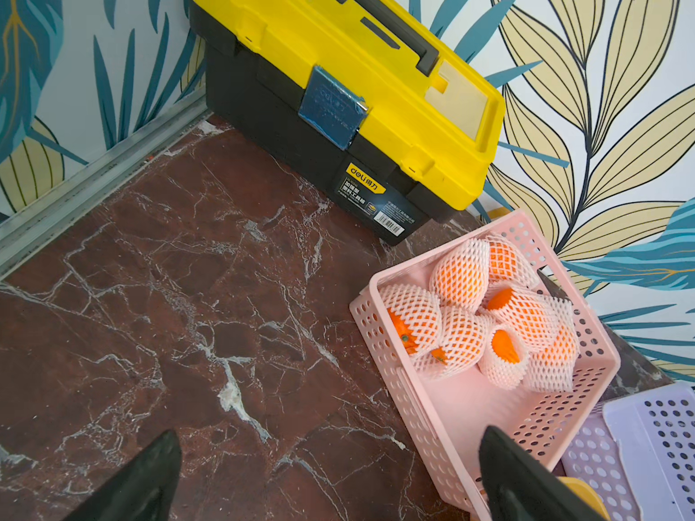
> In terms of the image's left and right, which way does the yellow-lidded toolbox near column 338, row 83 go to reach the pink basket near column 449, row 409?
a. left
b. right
b
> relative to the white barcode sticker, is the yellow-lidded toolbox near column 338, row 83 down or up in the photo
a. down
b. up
b
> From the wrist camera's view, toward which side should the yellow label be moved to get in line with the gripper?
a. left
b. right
a
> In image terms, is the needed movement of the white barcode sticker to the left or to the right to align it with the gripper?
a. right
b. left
b
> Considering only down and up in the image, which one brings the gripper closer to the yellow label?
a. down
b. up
b
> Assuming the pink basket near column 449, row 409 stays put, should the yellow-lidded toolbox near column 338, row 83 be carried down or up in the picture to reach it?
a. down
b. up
a
